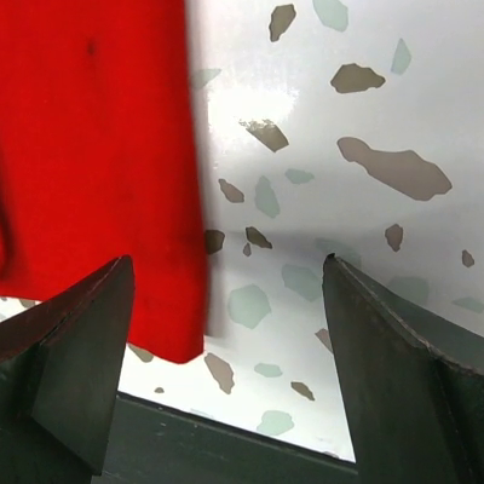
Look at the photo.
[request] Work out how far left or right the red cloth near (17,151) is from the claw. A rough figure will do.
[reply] left by 84 millimetres
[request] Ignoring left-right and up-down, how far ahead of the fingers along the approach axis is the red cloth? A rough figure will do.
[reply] around 56 millimetres
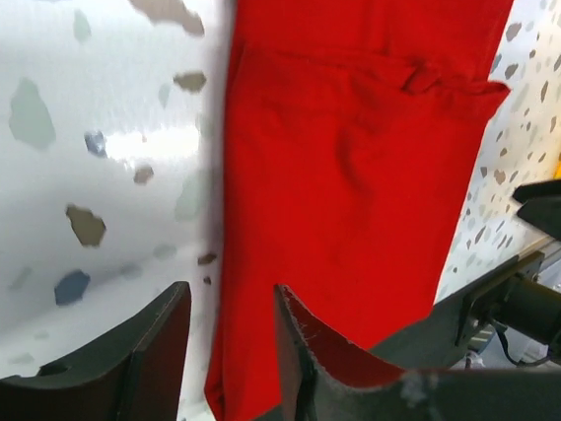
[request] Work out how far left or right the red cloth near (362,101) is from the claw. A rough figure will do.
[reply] right by 61 millimetres
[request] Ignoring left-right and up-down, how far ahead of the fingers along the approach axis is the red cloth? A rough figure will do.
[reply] around 83 millimetres
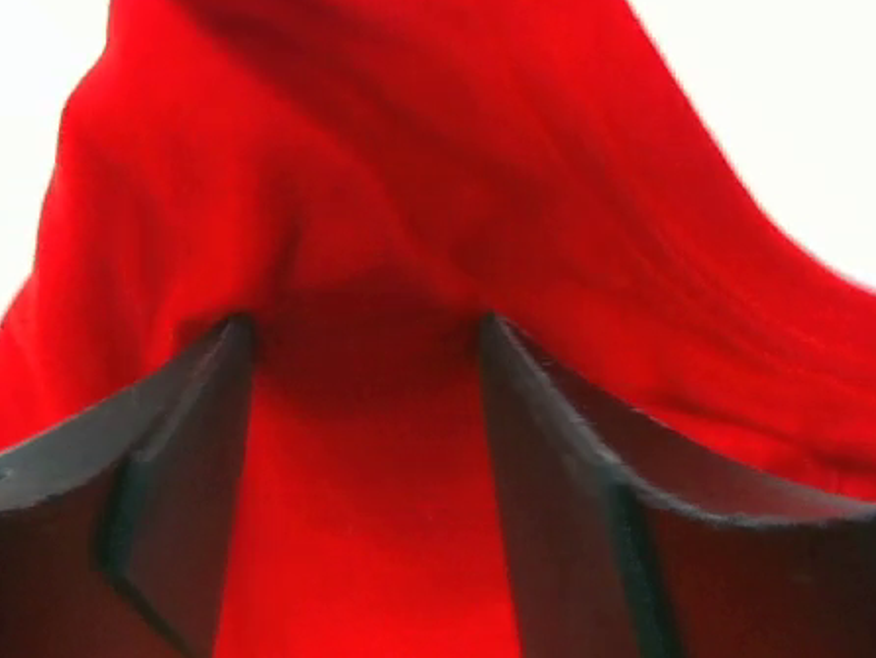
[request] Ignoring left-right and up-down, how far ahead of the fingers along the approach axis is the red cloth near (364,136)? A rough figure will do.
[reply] around 18 millimetres
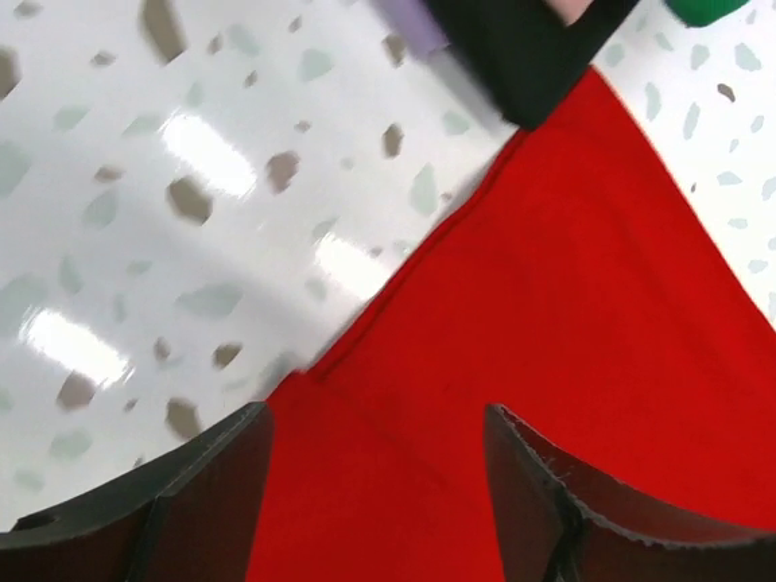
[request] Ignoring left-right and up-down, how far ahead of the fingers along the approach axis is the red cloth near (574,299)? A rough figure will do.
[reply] around 110 millimetres
